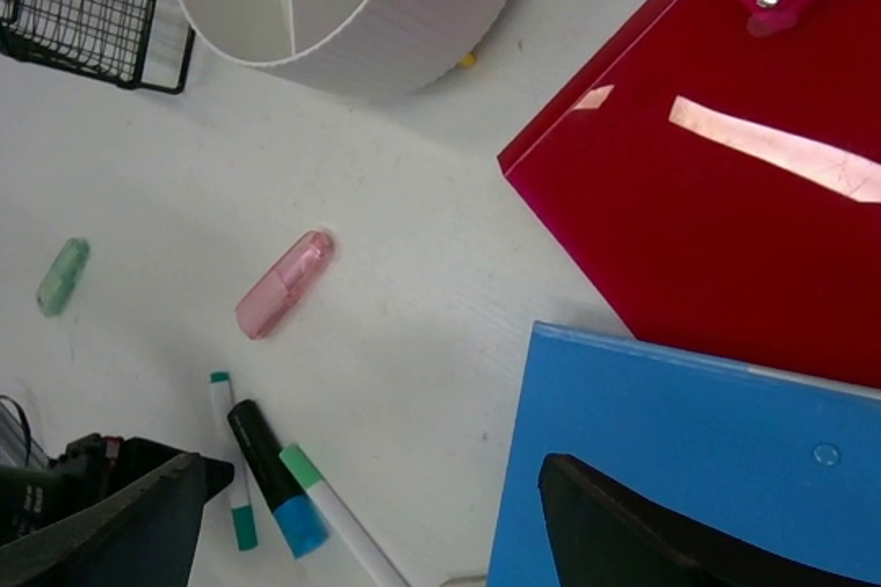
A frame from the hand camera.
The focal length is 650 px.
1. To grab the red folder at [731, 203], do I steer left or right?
right
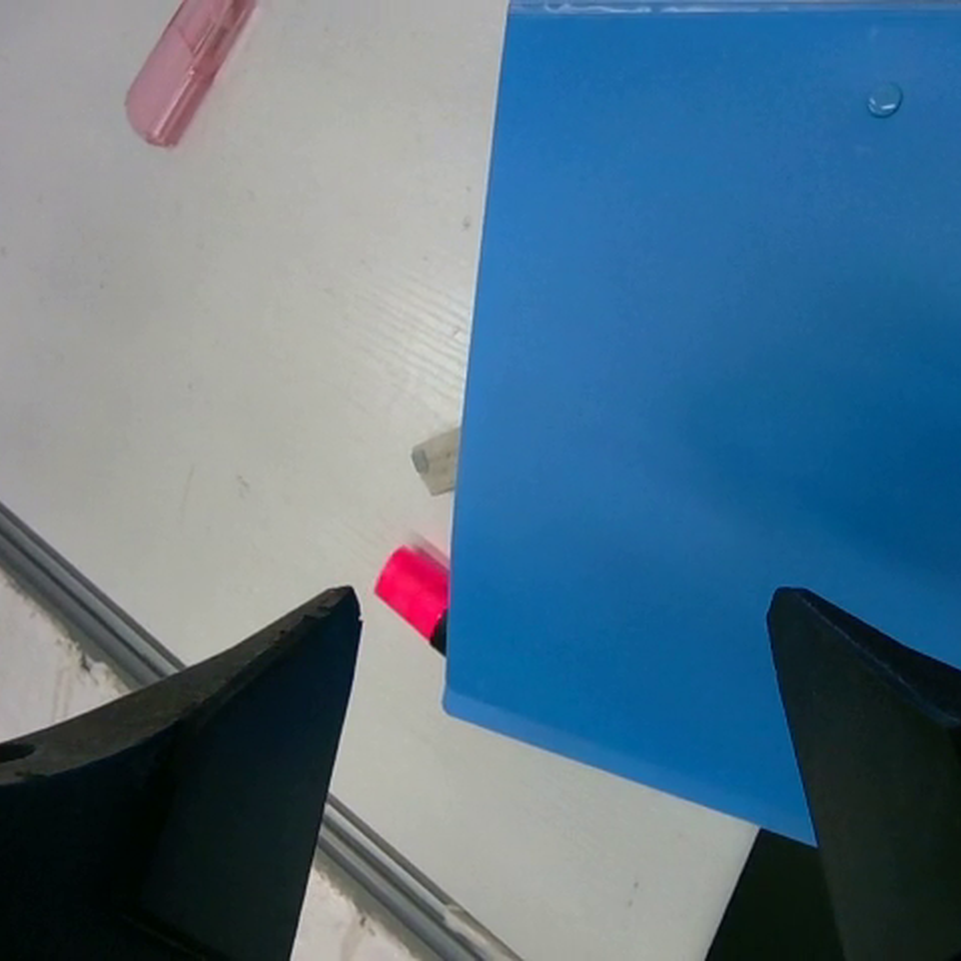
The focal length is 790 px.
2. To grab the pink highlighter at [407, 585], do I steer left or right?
left
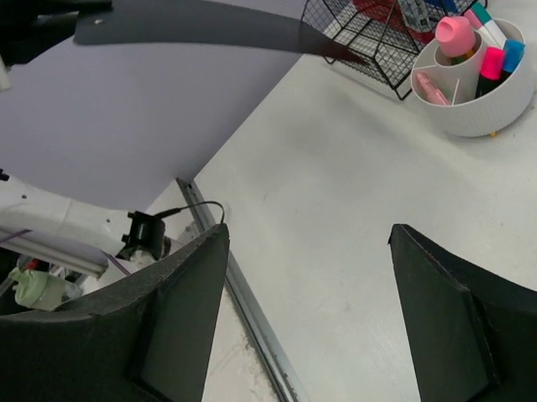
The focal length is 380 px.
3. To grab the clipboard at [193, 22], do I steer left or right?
left
